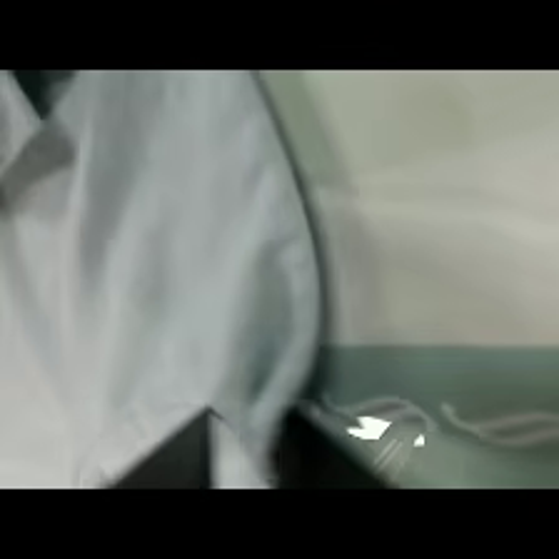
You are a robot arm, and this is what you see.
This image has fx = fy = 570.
Q: I need to know which of the spot at <440, 408> and the spot at <435, 208> is farther from the camera. Reply in plain English.
A: Farther: the spot at <440, 408>
Q: I'd like the distance from the camera to the spot at <405, 365>. No need to be exact. Reply in plain English.
A: It's roughly 15 cm from the lens.
Q: Depth reading at the spot at <520, 405>? No need to be exact. Reply in plain English.
A: Estimated at 13 cm.
